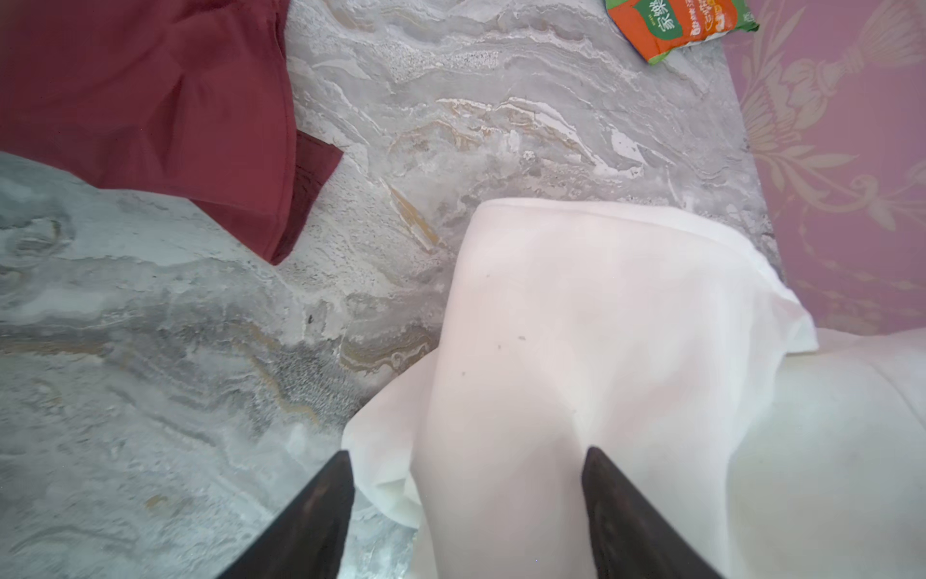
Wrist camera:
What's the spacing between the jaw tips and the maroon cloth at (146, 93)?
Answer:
Approx. 0.200m
